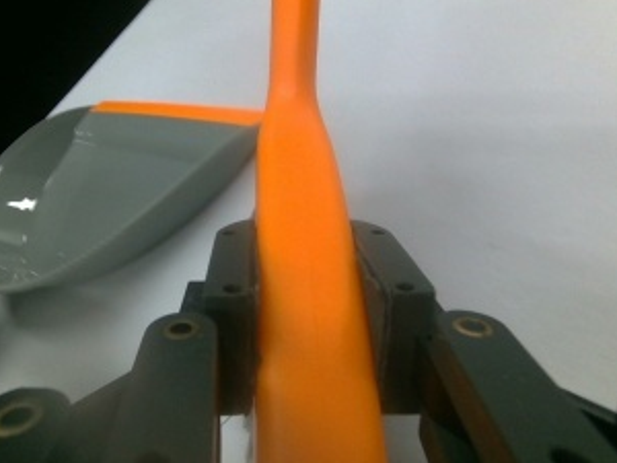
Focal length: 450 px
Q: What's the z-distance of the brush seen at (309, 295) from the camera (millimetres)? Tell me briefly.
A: The estimated depth of the brush seen at (309, 295) from the camera is 83 mm.
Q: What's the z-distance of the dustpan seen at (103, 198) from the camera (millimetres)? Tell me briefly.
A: The estimated depth of the dustpan seen at (103, 198) from the camera is 247 mm.
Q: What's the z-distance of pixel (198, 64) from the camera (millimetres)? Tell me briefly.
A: The estimated depth of pixel (198, 64) from the camera is 300 mm.
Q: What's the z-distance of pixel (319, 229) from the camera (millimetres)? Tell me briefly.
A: The estimated depth of pixel (319, 229) from the camera is 91 mm.
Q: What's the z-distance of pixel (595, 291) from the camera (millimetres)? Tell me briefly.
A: The estimated depth of pixel (595, 291) from the camera is 128 mm.
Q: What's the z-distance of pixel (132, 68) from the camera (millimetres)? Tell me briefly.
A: The estimated depth of pixel (132, 68) from the camera is 343 mm.
